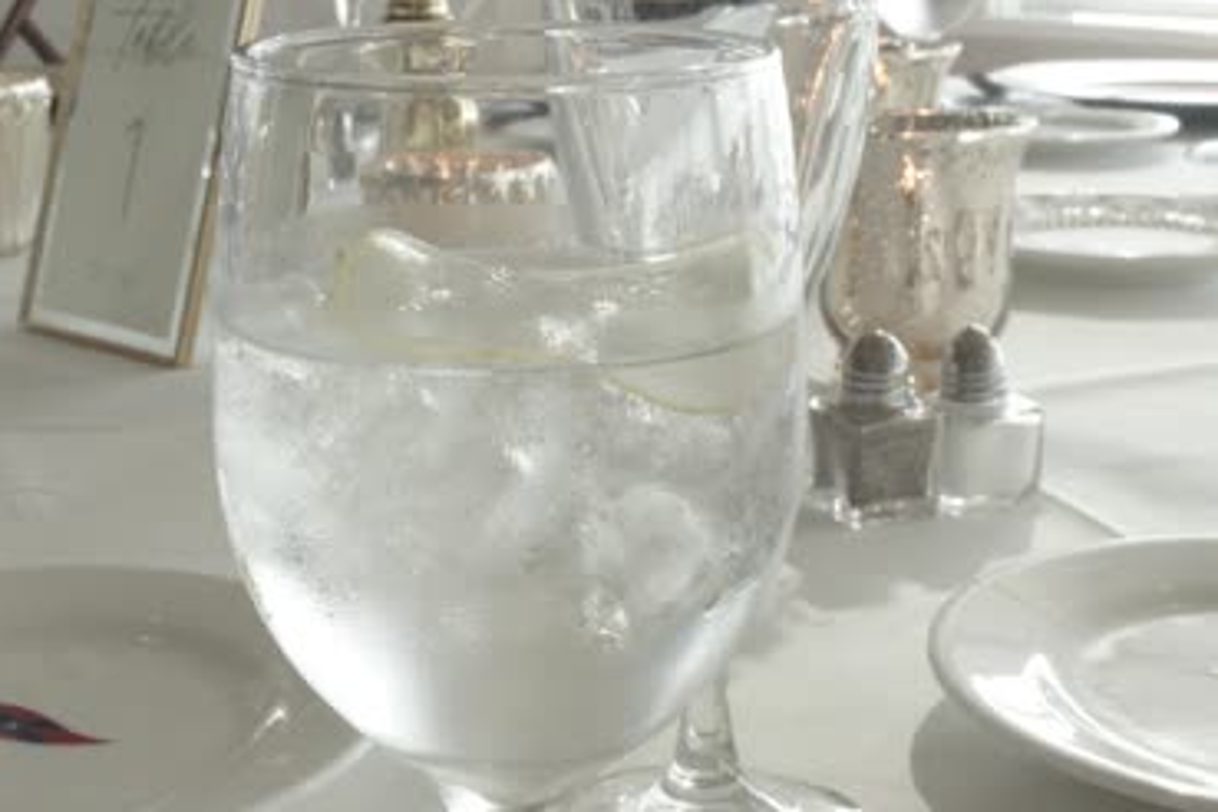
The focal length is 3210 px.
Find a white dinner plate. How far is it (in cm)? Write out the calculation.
Pixel: (1097, 130)
Edge pixels: (1031, 133), (1180, 127)
Apparent size = √((1180 - 1031)² + (133 - 127)²) = 149 px
Real size ≈ 8.7 cm
Distance from the camera = focal length × real size / apparent size = 3210 × 8.7 / 149 = 187.4 cm
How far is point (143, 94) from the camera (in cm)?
139.4
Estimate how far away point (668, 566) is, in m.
0.81
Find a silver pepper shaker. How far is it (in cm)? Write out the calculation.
Pixel: (873, 437)
Edge pixels: (866, 526), (879, 331)
Apparent size = √((879 - 866)² + (526 - 331)²) = 195 px
Real size ≈ 6.8 cm
Distance from the camera = focal length × real size / apparent size = 3210 × 6.8 / 195 = 111.9 cm
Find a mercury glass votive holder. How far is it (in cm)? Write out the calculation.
Pixel: (929, 232)
Edge pixels: (892, 331), (972, 110)
Apparent size = √((972 - 892)² + (331 - 110)²) = 235 px
Real size ≈ 9.0 cm
Distance from the camera = focal length × real size / apparent size = 3210 × 9.0 / 235 = 122.9 cm
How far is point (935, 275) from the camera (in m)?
1.23
